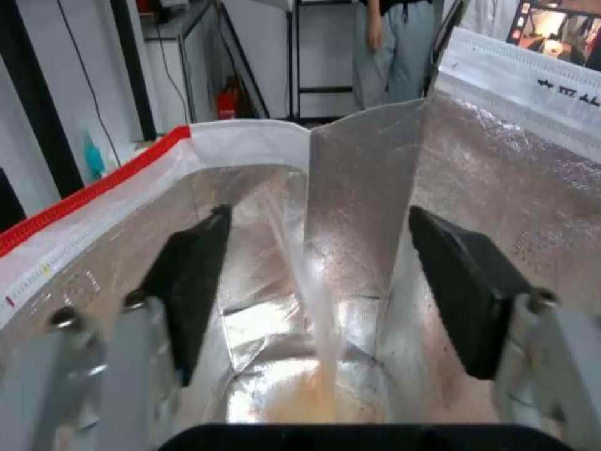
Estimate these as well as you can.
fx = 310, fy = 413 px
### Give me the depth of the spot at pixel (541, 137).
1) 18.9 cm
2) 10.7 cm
1

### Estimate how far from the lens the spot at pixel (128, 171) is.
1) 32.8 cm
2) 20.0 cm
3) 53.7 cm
2

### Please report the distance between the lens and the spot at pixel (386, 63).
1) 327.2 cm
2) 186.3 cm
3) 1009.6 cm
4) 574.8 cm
2

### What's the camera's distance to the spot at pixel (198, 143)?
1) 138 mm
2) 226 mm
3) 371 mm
2

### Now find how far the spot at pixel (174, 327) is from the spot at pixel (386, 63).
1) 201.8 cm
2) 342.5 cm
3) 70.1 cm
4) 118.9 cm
1

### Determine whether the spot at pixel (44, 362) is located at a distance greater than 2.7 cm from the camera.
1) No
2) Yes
2

